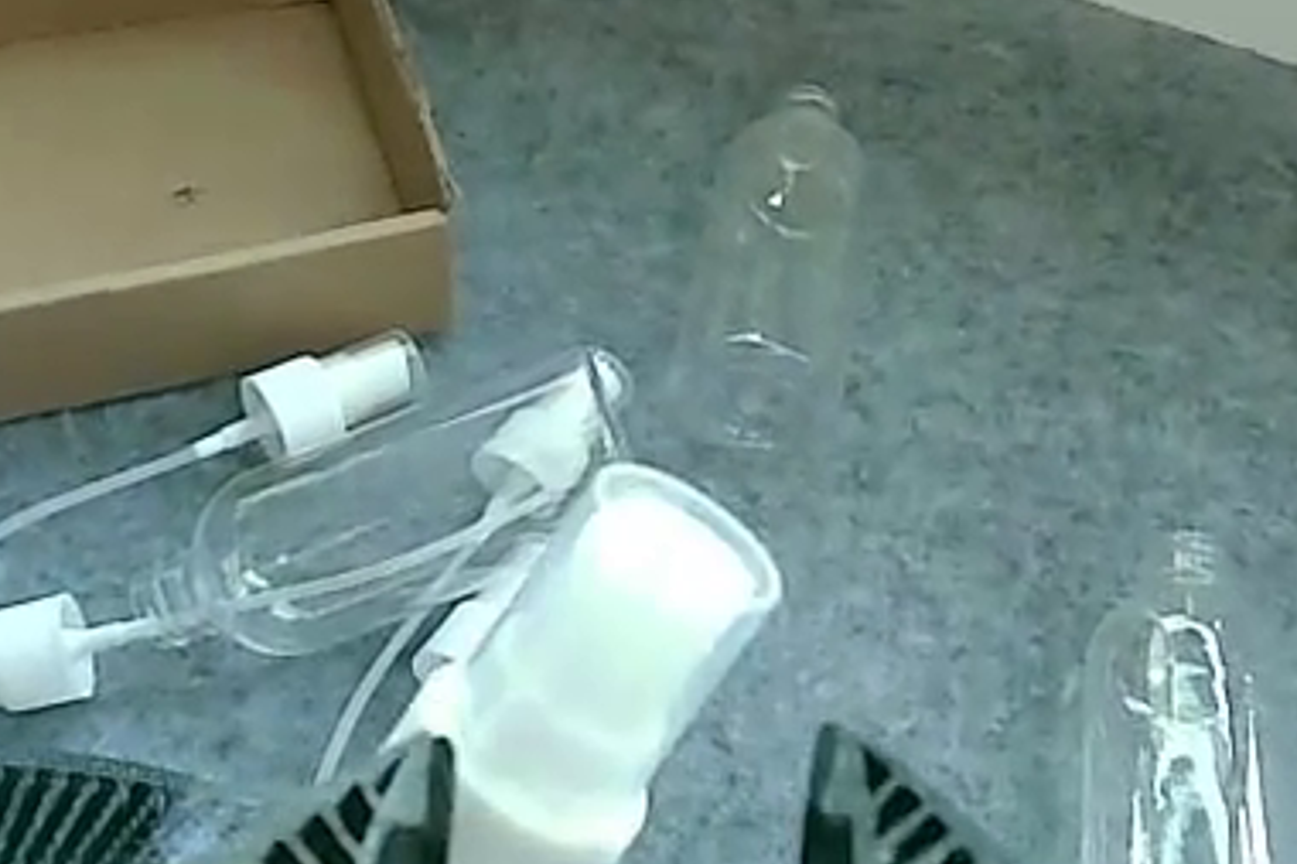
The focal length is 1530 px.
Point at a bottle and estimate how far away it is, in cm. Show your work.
Location: (762, 346)
Opposite edges: (701, 258), (846, 275)
Size in pixels = √((846 − 701)² + (275 − 258)²) = 146 px
Physical size ≈ 3.9 cm
Depth = focal length × physical size / size in pixels = 1530 × 3.9 / 146 = 40.9 cm
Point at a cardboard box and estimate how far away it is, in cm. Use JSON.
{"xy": [104, 145], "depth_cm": 42.8}
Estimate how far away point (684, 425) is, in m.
0.381
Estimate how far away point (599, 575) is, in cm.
12.0
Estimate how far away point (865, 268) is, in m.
0.417
